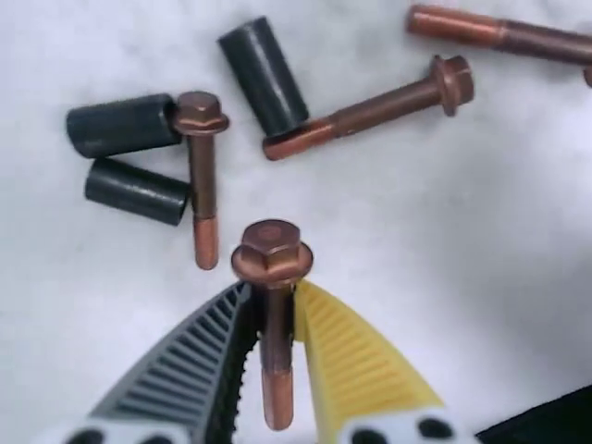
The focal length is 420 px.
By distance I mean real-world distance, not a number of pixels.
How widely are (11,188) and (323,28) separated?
13.8cm

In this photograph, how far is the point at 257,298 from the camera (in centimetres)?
11.8

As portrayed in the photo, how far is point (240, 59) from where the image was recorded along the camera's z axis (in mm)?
138

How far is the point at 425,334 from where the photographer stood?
0.690 ft

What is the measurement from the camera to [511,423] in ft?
0.786

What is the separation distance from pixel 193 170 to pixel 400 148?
7.9cm

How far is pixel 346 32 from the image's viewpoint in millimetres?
141

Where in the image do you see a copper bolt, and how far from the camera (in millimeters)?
[273,318], 118 millimeters

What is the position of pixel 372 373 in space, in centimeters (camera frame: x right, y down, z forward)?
(1.7, 3.3, 9.3)

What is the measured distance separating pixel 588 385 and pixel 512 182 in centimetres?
14.0

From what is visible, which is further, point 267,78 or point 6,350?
point 6,350

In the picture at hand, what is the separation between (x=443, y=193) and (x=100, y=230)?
5.76 inches

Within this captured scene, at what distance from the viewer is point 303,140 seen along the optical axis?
152 millimetres

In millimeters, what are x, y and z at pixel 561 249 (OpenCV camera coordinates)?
(117, 11, 185)

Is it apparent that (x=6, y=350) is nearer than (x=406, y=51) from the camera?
No

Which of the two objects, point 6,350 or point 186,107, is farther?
point 6,350

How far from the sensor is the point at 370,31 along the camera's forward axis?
141mm

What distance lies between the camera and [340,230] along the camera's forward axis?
180 mm
